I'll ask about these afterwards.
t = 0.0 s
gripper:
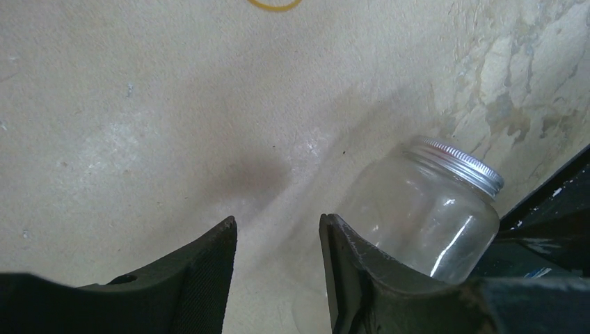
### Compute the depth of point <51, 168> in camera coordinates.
Roughly 5.7 in from the viewpoint.

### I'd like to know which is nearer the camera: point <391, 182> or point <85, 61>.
Should be point <85, 61>.

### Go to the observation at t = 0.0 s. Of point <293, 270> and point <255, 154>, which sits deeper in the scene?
Point <293, 270>, I'd say.

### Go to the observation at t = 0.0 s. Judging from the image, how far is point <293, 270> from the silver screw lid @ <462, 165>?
Straight line: 5.2 in.

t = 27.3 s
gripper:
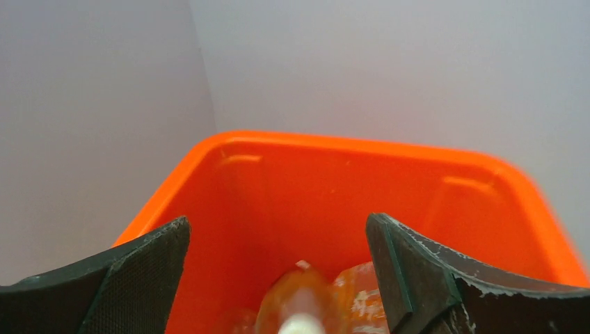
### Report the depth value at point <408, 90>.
Roughly 15.6 in.

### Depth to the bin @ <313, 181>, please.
I'd estimate 12.2 in.

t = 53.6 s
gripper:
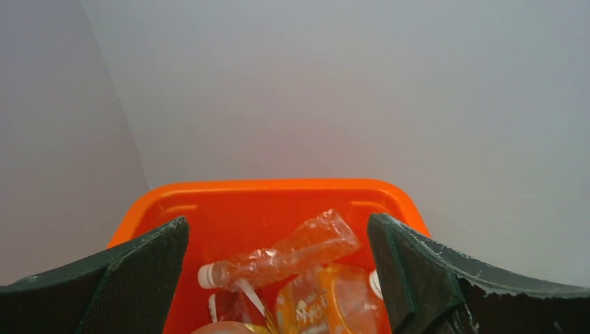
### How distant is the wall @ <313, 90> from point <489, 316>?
Close to 15.5 in.

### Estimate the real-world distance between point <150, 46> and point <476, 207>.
approx 22.2 in

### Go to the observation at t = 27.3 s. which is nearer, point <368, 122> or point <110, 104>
Point <110, 104> is closer to the camera.

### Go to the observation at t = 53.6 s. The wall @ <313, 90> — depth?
That's 16.8 in.

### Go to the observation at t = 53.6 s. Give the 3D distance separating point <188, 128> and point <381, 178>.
It comes to 13.1 in.

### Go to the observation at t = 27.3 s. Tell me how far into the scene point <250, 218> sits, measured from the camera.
I'd say 14.0 in.

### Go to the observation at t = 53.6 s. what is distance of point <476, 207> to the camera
Close to 19.0 in.

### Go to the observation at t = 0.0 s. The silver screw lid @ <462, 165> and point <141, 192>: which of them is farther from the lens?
Probably the silver screw lid @ <462, 165>.

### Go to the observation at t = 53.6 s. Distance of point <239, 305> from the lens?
14.9 in or so.

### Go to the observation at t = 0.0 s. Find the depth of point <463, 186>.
Estimated at 8.0 in.

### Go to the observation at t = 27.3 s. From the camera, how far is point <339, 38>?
About 15.7 in from the camera.

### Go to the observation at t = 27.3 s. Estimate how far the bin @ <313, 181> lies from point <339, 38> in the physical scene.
That's roughly 8.3 in.

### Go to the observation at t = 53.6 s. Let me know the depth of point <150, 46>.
About 17.2 in from the camera.

